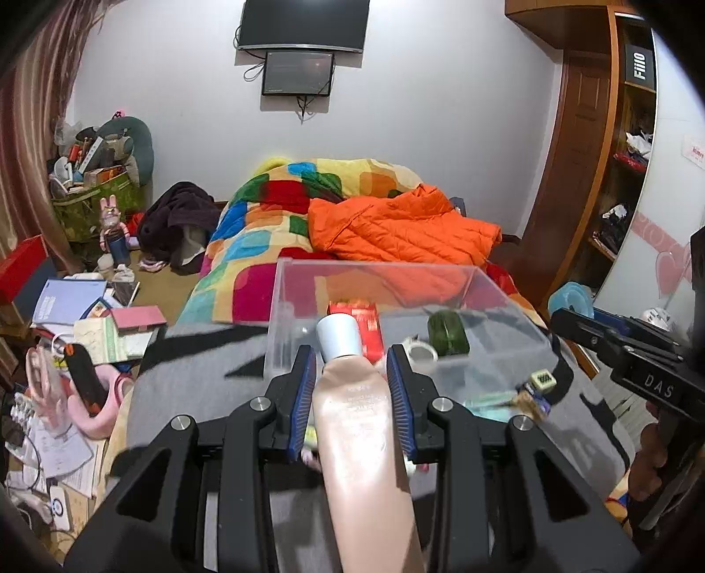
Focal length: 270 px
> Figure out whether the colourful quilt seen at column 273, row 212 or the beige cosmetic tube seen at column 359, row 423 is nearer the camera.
beige cosmetic tube
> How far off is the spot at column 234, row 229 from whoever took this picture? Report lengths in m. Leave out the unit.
0.718
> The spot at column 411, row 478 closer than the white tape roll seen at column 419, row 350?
Yes
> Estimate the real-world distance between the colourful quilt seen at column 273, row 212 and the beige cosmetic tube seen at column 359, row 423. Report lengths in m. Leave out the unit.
0.750
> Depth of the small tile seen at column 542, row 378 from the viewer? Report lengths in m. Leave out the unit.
0.247
